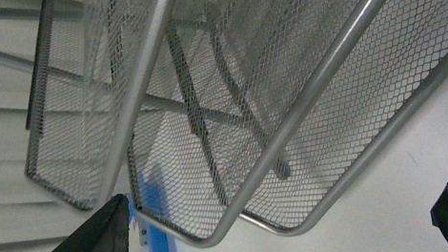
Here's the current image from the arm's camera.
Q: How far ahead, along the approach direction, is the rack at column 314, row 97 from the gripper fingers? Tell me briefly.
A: The rack at column 314, row 97 is 5.1 centimetres ahead.
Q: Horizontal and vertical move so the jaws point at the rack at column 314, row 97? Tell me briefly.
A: The move is 2.1 centimetres right and 0.2 centimetres up.
